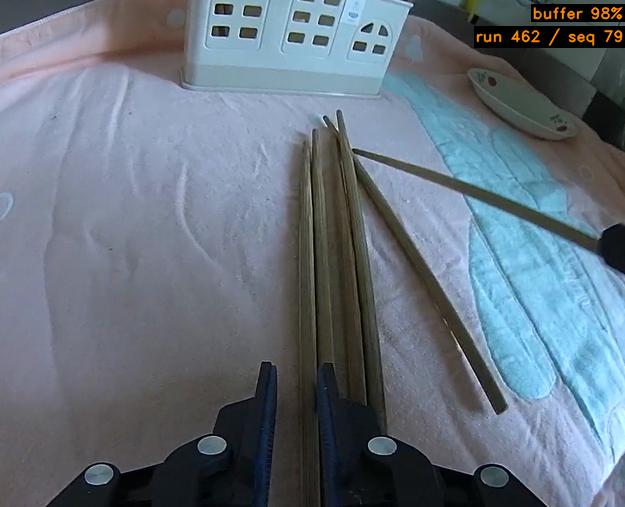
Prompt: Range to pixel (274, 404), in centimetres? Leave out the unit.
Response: 9.9

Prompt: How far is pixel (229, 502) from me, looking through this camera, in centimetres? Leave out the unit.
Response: 5.9

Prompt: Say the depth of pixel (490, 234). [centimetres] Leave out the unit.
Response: 23.2

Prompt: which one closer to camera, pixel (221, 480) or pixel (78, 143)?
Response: pixel (221, 480)

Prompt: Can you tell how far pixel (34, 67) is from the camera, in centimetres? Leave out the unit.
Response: 24.7

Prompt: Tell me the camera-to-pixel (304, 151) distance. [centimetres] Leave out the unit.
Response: 23.7

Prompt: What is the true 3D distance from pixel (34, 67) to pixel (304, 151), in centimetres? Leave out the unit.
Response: 28.7

